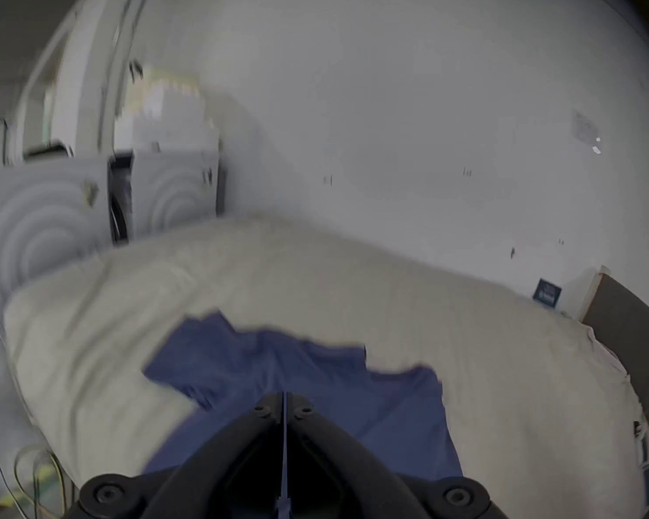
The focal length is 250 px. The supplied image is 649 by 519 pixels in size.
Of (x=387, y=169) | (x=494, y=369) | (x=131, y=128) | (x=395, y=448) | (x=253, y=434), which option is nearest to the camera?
(x=253, y=434)

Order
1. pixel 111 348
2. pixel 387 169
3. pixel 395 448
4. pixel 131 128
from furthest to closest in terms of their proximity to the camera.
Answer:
pixel 387 169 > pixel 131 128 > pixel 111 348 > pixel 395 448

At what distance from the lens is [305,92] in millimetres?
1106

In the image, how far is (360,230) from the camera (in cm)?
122.4

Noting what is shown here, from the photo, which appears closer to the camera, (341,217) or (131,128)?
(131,128)

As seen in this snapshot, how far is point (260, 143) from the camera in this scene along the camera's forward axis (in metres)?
1.254

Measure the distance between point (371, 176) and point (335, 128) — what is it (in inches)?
11.56

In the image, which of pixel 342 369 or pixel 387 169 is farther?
pixel 387 169

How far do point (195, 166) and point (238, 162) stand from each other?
31.8cm

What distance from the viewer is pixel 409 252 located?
46.28 inches

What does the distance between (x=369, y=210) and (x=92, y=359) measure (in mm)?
1165

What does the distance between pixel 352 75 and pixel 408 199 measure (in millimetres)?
664

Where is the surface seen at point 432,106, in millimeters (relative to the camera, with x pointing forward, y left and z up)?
(959, -514, 706)

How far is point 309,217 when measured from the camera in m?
1.286

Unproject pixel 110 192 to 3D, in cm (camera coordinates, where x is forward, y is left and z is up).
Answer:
(68.1, 78.4, 28.0)

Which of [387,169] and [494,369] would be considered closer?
[494,369]

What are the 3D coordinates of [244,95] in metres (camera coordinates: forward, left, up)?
(1.197, 0.417, 0.960)

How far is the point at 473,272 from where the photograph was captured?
1.093m

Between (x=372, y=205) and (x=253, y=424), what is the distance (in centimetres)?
117.5

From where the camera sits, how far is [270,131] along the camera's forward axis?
4.004ft

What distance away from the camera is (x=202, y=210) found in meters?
1.191

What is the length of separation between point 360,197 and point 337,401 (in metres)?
1.018

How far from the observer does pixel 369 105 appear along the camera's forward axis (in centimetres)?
104.3
